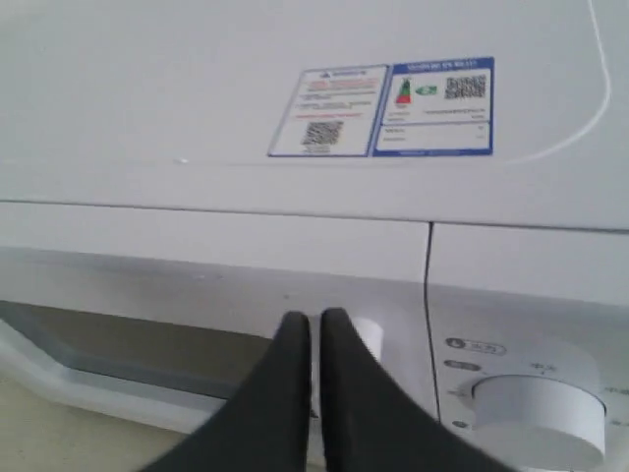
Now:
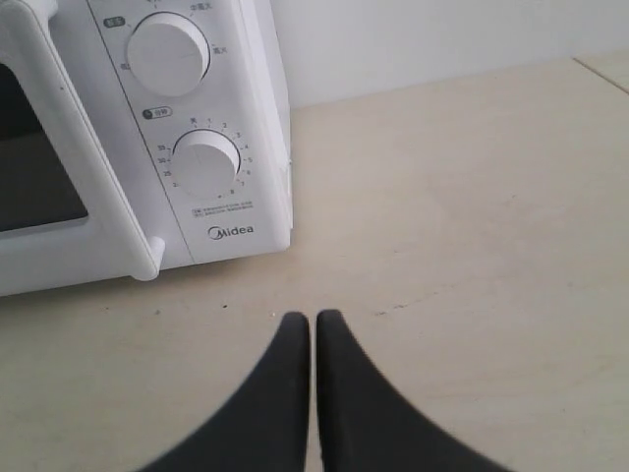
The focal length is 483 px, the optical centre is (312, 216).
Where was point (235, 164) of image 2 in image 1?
out of view
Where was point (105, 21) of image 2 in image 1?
[449, 361]
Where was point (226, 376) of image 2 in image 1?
out of view
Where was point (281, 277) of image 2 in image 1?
out of view
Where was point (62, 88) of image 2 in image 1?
hidden
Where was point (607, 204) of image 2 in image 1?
out of view
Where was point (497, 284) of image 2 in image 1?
out of view
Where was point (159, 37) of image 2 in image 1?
[540, 433]
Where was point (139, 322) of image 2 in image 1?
out of view
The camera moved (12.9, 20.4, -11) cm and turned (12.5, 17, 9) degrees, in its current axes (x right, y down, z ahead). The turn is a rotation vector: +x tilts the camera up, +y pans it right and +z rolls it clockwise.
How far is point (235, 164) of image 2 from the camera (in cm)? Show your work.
Same point in image 1: out of view, so can't triangulate
Depth ≈ 33.3 cm
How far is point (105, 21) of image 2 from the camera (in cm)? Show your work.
Same point in image 1: (449, 361)
Lens distortion: small
Without the rotation = (449, 361) rotated by (-12.5, -17, -9) degrees = (338, 462)
Disparity in y = 462 - 21 = 441 px
Pixels from centre = 462 - 216 = 246 px
Depth = (focal length * move down - pixels from centre * move ahead) / disparity = (483 * 20.4 - 246 * (-11)) / 441 = (9853.2 - (-2706)) / 441 = 12559.2 / 441 = 28.5 cm
